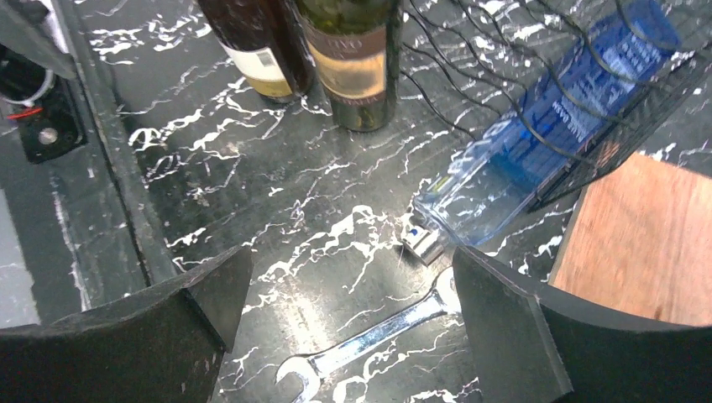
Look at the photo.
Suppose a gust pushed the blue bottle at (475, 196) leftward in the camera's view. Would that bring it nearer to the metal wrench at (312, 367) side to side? Yes
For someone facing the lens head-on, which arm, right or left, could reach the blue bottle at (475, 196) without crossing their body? Left
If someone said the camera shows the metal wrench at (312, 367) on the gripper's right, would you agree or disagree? Disagree
